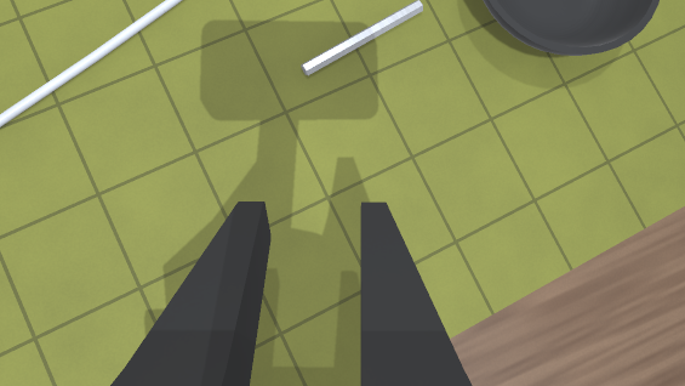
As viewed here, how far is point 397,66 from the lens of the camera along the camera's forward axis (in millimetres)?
207

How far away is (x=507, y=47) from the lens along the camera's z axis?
213mm

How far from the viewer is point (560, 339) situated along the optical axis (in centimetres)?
19.7

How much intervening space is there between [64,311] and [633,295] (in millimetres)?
225

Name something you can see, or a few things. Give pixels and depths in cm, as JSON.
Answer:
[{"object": "bowl", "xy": [571, 5], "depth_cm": 21.4}]

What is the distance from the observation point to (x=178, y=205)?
0.626ft

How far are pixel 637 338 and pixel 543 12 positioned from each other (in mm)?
145

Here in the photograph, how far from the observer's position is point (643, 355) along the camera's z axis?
19.9 centimetres

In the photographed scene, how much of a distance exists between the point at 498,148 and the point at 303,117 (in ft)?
0.28

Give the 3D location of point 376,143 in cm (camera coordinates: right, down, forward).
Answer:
(1.4, -2.0, 20.1)

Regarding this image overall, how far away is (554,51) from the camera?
19.0 cm

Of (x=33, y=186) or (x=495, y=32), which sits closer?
(x=33, y=186)

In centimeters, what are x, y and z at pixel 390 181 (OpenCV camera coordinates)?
(2.0, -0.5, 20.0)

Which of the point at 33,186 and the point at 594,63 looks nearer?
the point at 33,186

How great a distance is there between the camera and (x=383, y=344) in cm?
9.2

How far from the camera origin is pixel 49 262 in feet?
0.60

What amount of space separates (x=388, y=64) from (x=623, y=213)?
12.0 cm
